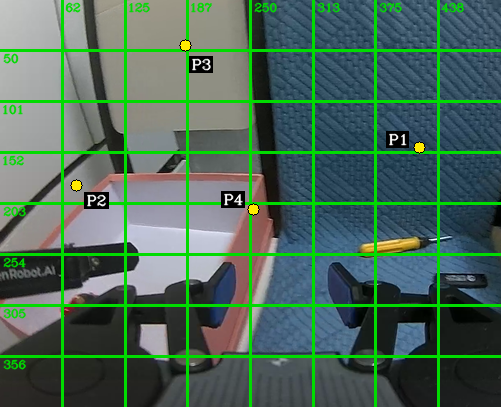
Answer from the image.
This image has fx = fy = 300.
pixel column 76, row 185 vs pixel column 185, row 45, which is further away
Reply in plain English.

Pixel column 76, row 185 is the farther one.

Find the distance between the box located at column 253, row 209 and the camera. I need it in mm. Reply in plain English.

The box located at column 253, row 209 sits about 413 mm away.

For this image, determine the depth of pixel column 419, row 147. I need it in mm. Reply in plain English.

The depth is 375 mm.

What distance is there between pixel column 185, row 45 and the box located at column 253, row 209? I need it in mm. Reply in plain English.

Estimated: 265 mm.

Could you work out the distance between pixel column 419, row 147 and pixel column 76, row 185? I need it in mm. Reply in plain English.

707 mm or so.

